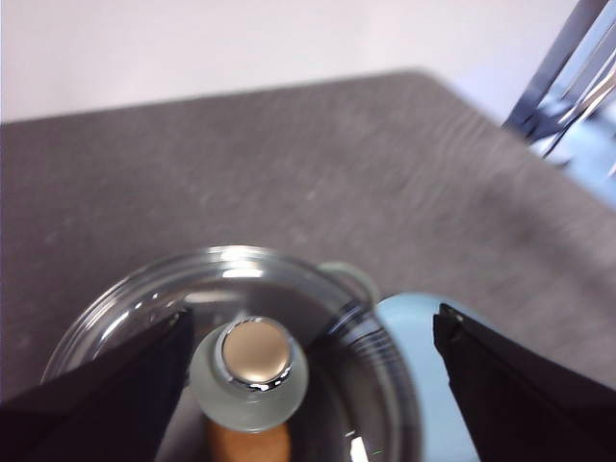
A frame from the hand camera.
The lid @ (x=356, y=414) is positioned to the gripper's right.
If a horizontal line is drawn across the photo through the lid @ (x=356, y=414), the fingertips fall above it.
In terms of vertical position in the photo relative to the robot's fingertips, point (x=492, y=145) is further up.
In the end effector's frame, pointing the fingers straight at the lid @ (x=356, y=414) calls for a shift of 32 mm right and 183 mm down.
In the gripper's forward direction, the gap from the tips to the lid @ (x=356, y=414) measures 157 mm.
